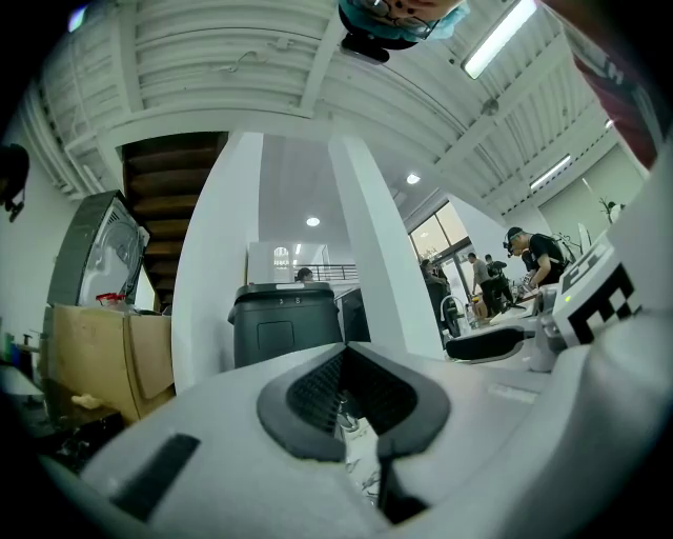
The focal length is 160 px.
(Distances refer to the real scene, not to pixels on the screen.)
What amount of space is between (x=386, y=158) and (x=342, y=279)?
4649 mm

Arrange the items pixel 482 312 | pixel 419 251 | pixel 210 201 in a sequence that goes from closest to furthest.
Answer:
pixel 210 201 → pixel 482 312 → pixel 419 251

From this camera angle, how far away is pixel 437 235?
557.4 centimetres

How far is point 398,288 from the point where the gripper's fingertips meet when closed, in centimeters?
53.3

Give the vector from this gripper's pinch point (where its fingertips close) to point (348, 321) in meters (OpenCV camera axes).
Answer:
(0.056, 0.342, 1.000)

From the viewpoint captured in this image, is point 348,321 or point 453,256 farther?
point 453,256

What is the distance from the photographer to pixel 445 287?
1.239 m

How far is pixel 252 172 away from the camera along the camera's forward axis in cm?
167.5

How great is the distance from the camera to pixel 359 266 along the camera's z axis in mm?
823

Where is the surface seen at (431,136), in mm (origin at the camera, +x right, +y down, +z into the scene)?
(1097, -1562, 1421)

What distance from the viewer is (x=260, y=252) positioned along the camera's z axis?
5.741 ft

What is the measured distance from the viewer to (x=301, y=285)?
723 millimetres

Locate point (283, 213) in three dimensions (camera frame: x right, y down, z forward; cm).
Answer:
(-199.7, -191.0, 530.9)

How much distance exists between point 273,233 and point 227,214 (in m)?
5.215

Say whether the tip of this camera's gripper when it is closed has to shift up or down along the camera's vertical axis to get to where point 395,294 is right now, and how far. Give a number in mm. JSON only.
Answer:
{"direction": "down", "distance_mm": 50}

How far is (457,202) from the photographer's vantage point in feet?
14.724

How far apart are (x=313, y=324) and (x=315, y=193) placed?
500.7 cm

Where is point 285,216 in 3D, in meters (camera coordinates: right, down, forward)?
(-1.960, -1.833, 5.443)

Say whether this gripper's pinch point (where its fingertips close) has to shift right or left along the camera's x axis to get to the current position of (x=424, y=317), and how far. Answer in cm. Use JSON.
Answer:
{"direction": "right", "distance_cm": 33.4}

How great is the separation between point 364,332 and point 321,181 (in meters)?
4.745

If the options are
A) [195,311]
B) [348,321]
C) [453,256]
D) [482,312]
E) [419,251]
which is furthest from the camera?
[419,251]

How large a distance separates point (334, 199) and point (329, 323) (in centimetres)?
517.7

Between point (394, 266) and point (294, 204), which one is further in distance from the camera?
point (294, 204)

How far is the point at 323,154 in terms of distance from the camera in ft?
12.398

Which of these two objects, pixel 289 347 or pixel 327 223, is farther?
pixel 327 223

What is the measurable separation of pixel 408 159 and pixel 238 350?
2224 millimetres

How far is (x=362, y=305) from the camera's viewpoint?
1044mm
